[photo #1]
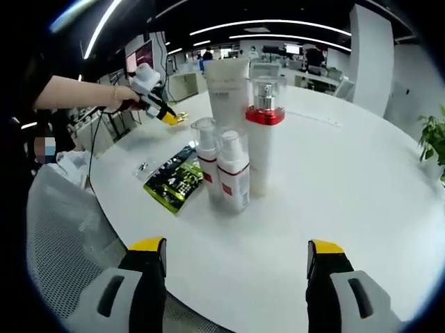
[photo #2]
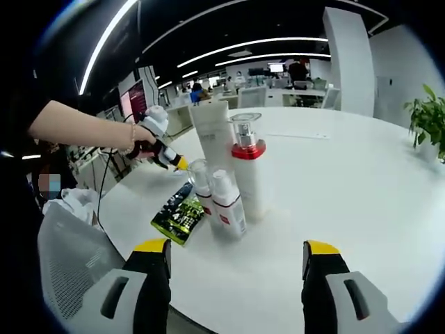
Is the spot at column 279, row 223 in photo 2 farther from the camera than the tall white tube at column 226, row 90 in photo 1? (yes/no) Yes.
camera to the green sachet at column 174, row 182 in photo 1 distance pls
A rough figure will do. 0.25 m.
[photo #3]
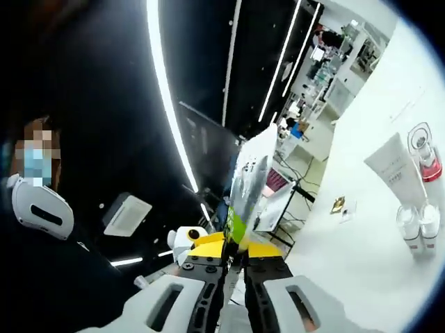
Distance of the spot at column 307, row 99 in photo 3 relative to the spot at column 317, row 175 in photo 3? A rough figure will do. 3.40 m.
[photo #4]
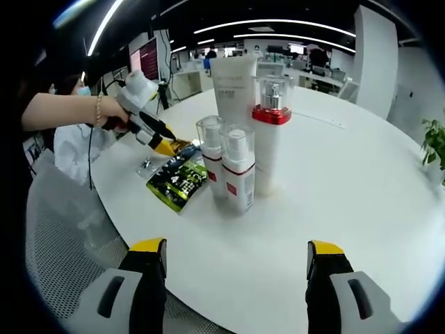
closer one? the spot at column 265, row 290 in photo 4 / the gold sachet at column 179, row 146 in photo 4 The spot at column 265, row 290 in photo 4.
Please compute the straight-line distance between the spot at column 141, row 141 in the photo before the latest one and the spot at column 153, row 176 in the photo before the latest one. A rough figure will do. 0.92 m.
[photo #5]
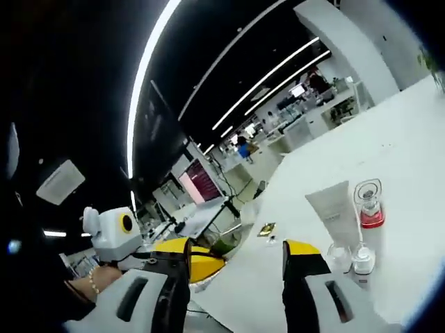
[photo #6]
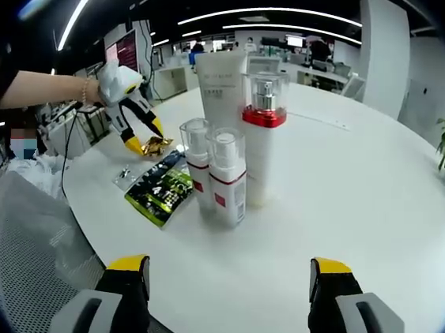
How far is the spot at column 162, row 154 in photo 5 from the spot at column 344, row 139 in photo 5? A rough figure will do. 1.00 m.
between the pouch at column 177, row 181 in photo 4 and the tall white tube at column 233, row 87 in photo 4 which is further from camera The pouch.
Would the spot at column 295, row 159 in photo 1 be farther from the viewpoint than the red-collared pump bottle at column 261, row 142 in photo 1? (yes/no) Yes.
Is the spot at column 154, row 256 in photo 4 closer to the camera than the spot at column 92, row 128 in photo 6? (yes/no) Yes.
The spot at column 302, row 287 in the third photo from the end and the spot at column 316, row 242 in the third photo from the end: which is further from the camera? The spot at column 302, row 287 in the third photo from the end.
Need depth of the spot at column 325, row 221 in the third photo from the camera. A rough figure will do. 0.42 m.
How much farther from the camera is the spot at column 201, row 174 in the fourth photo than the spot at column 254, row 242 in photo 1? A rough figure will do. 0.08 m.
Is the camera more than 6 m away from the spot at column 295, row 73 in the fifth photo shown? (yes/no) No.
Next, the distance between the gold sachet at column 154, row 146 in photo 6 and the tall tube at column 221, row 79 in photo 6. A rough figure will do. 0.24 m.
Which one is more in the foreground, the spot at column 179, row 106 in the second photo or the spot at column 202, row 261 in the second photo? The spot at column 202, row 261 in the second photo.
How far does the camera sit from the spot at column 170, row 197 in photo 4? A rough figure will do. 0.23 m.
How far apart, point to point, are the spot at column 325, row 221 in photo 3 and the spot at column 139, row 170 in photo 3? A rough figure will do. 2.84 m.
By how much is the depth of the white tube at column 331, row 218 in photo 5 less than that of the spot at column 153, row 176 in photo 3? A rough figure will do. 2.61 m.
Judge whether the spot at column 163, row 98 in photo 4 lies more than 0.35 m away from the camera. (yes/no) Yes.
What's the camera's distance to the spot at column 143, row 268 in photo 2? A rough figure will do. 0.06 m.
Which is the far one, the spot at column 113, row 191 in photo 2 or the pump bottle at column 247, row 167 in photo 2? The spot at column 113, row 191 in photo 2.
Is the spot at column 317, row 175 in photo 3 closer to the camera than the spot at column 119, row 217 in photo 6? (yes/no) No.
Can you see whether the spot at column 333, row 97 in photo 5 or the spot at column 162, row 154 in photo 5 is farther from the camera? The spot at column 333, row 97 in photo 5.
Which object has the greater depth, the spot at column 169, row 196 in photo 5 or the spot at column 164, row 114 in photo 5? The spot at column 169, row 196 in photo 5.
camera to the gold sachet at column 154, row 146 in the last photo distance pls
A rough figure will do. 0.34 m.
